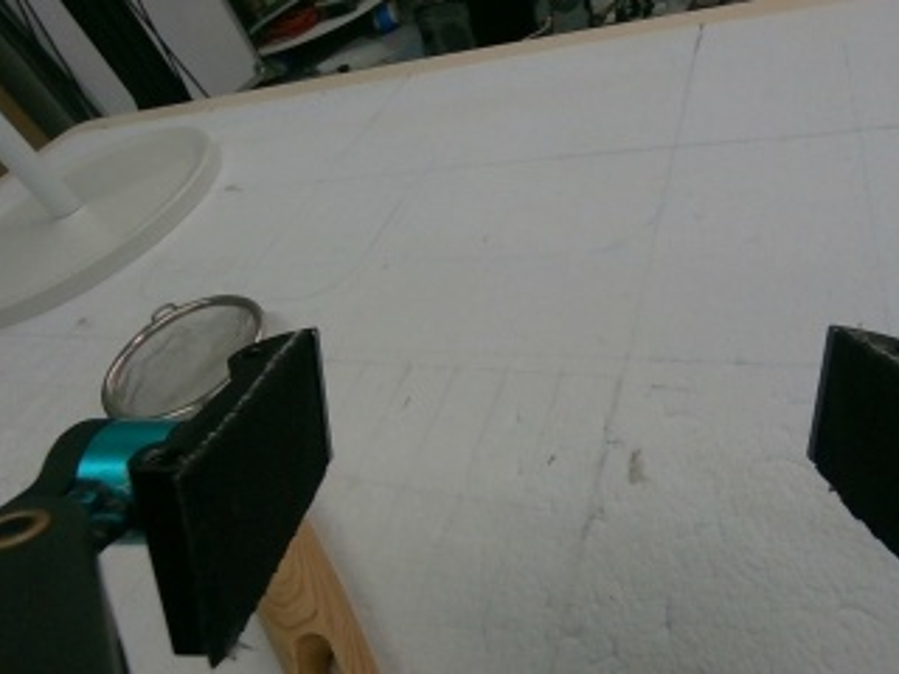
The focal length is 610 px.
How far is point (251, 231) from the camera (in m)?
0.34
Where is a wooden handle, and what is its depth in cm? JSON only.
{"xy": [304, 610], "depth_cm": 15.3}
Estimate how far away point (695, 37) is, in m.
0.34
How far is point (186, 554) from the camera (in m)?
0.06
